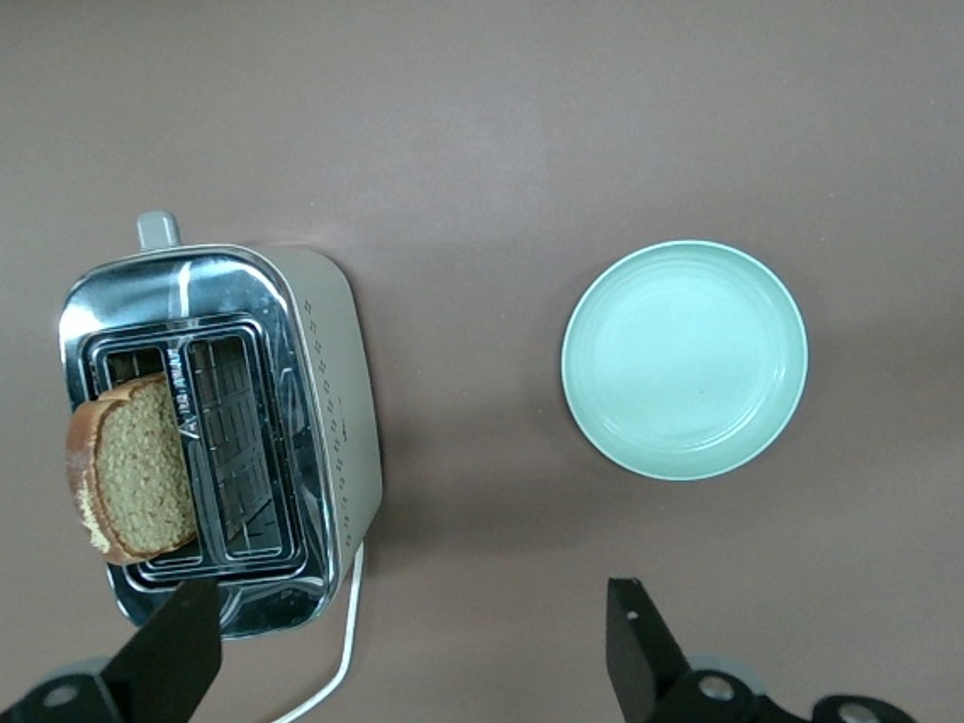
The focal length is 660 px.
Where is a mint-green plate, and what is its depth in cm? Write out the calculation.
Location: (683, 357)
Opposite edges: (562, 360), (807, 360)
Size in the image = 807 − 562 = 245 px
Physical size ≈ 19.9 cm
Depth = focal length × physical size ÷ size in the image = 660 × 19.9 ÷ 245 = 53.6 cm
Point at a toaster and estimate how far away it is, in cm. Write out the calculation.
Location: (250, 331)
Opposite edges: (191, 246), (266, 632)
Size in the image = √((266 − 191)² + (632 − 246)²) = 393 px
Physical size ≈ 24.6 cm
Depth = focal length × physical size ÷ size in the image = 660 × 24.6 ÷ 393 = 41.3 cm
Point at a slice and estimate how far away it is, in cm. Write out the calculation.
Location: (124, 453)
Opposite edges: (108, 390), (145, 559)
Size in the image = √((145 − 108)² + (559 − 390)²) = 173 px
Physical size ≈ 10.2 cm
Depth = focal length × physical size ÷ size in the image = 660 × 10.2 ÷ 173 = 38.9 cm
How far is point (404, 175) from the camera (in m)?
0.552
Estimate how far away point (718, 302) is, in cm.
54.4
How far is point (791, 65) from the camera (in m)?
0.524
